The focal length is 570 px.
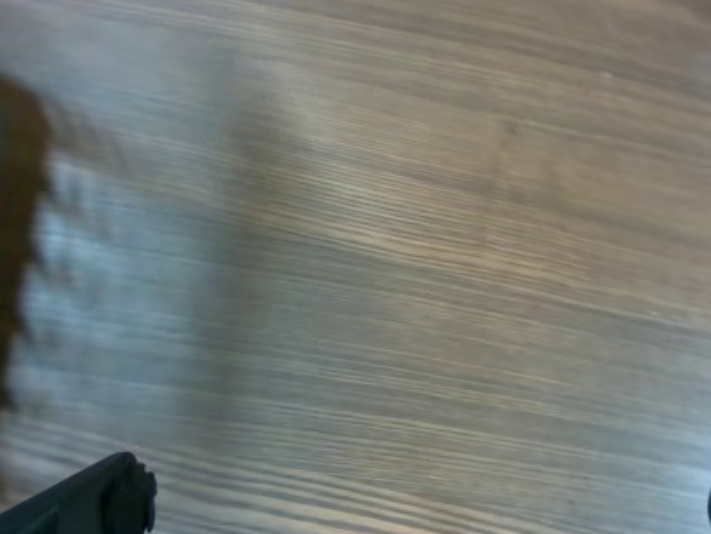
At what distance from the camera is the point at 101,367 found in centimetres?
30.0

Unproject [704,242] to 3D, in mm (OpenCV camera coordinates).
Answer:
(213, -15, 319)

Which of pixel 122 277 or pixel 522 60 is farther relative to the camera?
pixel 522 60

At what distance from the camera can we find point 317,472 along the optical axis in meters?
0.289

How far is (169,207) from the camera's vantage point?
0.320 meters

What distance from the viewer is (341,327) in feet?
1.003

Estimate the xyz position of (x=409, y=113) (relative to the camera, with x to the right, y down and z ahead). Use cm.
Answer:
(3.3, -9.0, 33.4)

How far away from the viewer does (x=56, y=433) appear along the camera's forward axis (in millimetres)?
293

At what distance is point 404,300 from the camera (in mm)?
309

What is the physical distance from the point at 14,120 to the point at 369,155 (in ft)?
0.625

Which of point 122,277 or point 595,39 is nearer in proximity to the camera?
point 122,277

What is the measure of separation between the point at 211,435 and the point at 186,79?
198 mm

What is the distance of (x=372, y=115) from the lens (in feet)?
1.095

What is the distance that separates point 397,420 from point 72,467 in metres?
0.160

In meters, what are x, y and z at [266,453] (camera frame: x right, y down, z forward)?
(-0.044, 0.095, 0.291)

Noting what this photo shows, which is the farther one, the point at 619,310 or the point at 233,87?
the point at 233,87

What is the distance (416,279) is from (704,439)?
188mm

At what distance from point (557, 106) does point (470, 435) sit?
0.670ft

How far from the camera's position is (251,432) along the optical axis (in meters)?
0.293

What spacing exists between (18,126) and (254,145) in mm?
124

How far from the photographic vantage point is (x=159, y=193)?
12.64 inches
